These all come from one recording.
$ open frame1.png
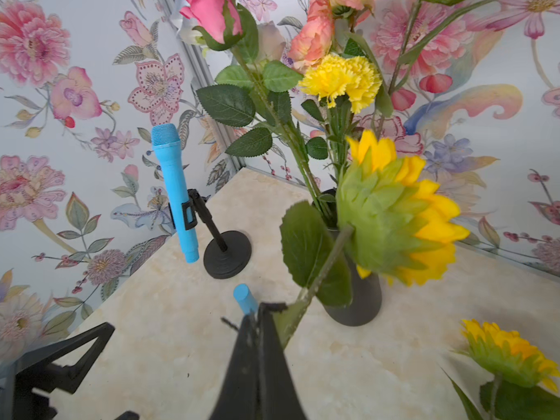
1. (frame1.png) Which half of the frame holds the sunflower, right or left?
right
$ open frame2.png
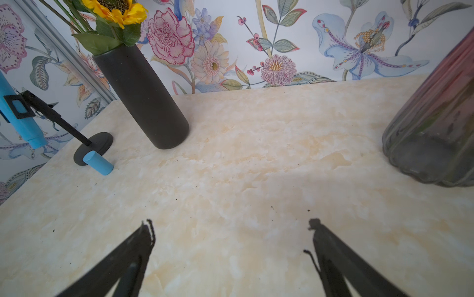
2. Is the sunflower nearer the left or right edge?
left
